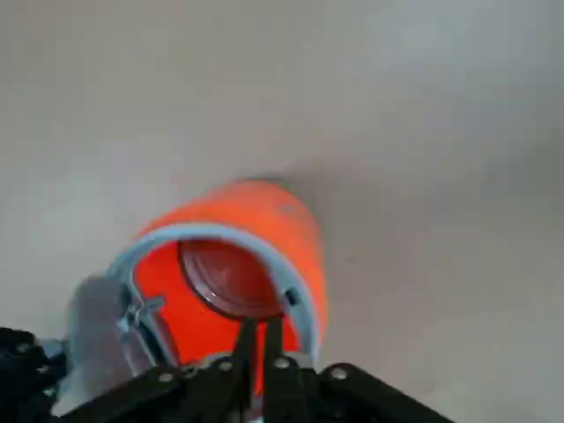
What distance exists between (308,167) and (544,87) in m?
0.274

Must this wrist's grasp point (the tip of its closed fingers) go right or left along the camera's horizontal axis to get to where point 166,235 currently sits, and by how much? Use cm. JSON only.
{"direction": "left", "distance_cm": 5.0}

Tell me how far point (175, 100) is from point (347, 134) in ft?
0.702

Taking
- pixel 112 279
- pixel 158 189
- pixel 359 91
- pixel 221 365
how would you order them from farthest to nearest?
pixel 158 189 > pixel 359 91 > pixel 112 279 > pixel 221 365

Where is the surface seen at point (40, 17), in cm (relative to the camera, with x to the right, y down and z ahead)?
(-29.1, -23.5, 40.8)

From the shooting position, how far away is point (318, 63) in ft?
1.295

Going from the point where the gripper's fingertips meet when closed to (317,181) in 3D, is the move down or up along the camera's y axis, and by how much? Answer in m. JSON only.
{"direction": "up", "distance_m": 0.093}

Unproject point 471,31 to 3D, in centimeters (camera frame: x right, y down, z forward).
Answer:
(20.7, -19.9, 37.0)

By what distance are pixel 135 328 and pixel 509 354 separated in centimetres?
46.8

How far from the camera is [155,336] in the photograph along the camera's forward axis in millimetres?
214

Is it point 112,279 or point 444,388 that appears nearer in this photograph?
point 112,279

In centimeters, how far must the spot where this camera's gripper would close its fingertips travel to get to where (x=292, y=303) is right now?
2.8

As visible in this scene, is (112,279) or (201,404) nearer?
(201,404)

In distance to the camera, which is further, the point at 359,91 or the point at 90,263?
the point at 90,263

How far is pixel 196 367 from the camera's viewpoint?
0.377 ft

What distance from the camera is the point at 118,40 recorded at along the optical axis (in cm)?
40.5

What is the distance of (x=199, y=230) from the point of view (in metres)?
0.168

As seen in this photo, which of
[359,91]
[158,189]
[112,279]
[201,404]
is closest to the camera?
[201,404]

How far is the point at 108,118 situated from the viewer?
428 mm

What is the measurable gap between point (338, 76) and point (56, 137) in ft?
1.201

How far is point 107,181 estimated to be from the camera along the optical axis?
17.51 inches

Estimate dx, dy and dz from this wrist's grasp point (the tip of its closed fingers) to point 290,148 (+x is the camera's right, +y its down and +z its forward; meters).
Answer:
(0.017, -0.134, 0.263)

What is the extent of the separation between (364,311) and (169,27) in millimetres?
427

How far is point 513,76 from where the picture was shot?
37.6cm

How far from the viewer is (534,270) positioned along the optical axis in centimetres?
41.7

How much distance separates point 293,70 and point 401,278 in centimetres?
29.0

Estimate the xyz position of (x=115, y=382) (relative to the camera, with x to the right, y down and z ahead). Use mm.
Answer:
(-191, 193, 384)
